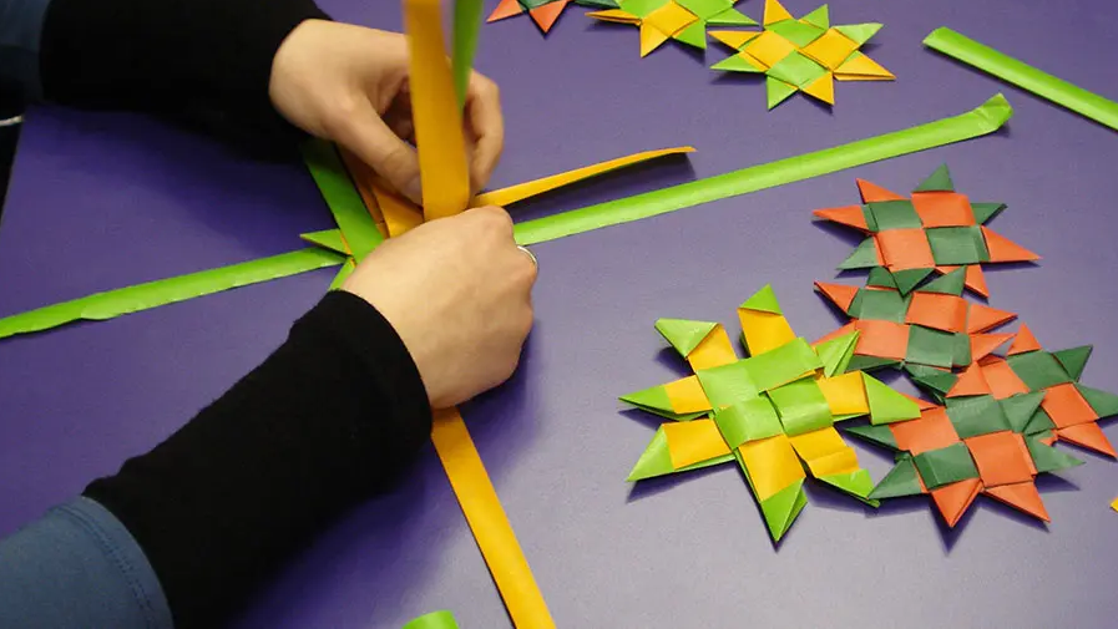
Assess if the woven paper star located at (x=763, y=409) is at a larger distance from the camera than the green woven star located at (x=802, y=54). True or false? False
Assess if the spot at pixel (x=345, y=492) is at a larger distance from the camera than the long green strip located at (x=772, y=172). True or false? False
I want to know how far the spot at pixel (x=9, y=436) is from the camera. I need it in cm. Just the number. 65.9
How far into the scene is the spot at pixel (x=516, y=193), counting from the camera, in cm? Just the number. 74.5
